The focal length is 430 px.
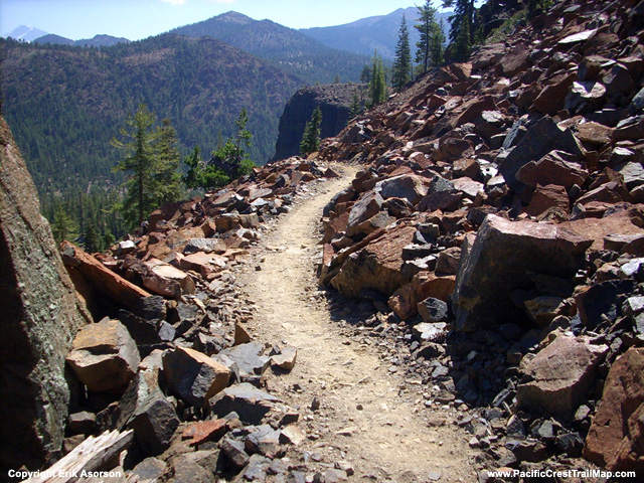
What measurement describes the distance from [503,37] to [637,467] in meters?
39.4

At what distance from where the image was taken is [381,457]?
4.95 m

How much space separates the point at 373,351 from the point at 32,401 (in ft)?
16.1

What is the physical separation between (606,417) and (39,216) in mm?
6566

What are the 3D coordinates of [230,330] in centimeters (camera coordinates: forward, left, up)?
(813, 171, -167)

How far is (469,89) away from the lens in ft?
78.2

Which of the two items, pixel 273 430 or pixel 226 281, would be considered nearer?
pixel 273 430

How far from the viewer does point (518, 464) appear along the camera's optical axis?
444 cm

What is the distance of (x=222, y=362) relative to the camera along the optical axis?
6504 millimetres

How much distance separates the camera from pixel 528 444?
14.6 ft

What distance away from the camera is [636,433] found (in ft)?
11.8

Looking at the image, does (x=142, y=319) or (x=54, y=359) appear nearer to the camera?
(x=54, y=359)

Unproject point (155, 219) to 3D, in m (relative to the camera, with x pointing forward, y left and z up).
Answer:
(21.55, 8.30, 1.08)

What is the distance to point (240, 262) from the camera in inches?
472

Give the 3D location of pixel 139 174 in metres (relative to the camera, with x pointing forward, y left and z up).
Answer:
(32.09, 13.55, 4.96)

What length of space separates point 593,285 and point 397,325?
3.27 metres

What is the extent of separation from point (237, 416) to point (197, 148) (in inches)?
1529

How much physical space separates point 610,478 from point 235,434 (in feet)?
12.3

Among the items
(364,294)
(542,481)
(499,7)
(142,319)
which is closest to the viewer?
(542,481)

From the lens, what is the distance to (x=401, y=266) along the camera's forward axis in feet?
28.5

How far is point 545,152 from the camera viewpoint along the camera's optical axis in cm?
957

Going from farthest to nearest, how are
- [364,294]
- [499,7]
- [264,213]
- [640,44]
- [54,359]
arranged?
[499,7] > [264,213] > [640,44] > [364,294] > [54,359]
